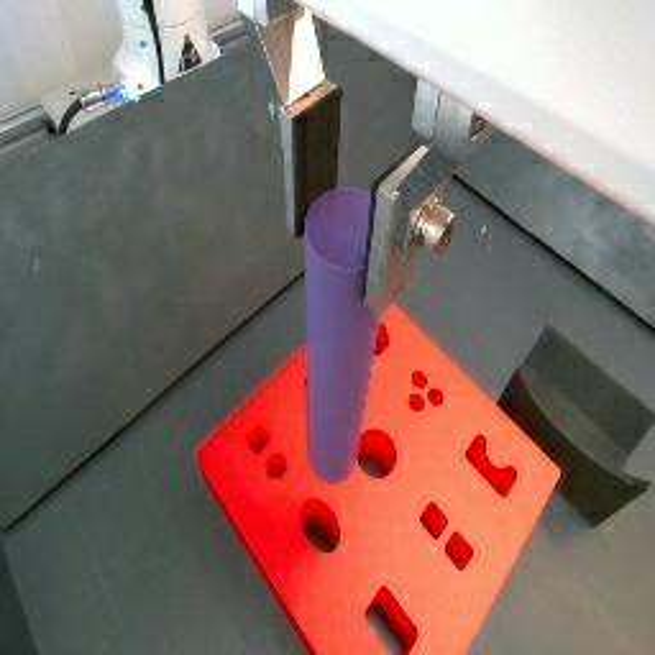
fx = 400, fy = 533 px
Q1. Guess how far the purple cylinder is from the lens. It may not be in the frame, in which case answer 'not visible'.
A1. about 17.3 cm

